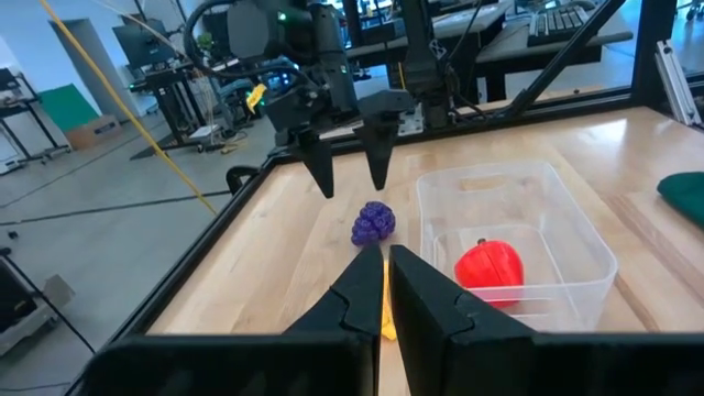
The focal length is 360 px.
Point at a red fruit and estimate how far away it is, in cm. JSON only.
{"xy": [490, 265], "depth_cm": 30.1}
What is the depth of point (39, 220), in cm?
349.2
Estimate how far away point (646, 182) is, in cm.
43.7
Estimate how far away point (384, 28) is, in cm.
112.9
